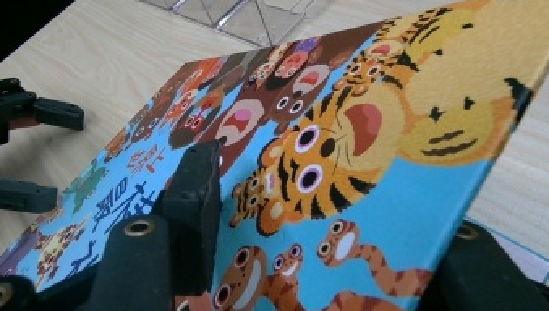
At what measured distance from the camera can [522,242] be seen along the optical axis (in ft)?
0.580

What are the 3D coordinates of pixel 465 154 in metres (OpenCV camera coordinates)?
(0.034, 0.000, 0.066)

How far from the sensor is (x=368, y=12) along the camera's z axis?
29.1 cm

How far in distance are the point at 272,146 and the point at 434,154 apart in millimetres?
59

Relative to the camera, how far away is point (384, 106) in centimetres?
8.7

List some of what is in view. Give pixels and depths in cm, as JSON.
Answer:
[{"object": "cover", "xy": [391, 130], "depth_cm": 8.1}]

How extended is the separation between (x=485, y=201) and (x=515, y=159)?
1.19 inches

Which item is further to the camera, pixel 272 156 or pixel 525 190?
pixel 525 190

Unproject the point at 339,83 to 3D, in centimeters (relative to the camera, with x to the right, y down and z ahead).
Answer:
(2.0, -2.3, 11.3)

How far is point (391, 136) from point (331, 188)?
0.69 inches

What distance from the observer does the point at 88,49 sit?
0.387 meters

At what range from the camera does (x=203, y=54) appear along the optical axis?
32.2 cm

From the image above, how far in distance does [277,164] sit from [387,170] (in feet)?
0.127

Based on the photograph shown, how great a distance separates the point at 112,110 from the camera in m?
0.315

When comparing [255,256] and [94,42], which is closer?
[255,256]

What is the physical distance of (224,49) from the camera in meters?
0.319

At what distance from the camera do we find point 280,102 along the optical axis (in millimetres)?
144

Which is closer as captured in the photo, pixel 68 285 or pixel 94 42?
pixel 68 285
